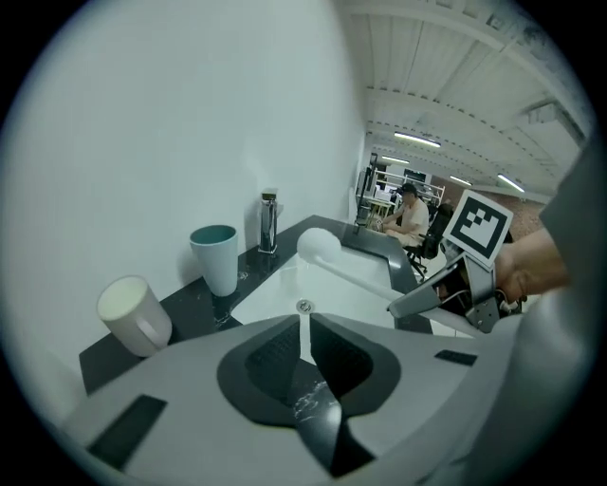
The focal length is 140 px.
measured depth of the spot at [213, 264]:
259 mm
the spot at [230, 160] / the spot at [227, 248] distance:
238 mm
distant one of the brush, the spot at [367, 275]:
the spot at [367, 275]
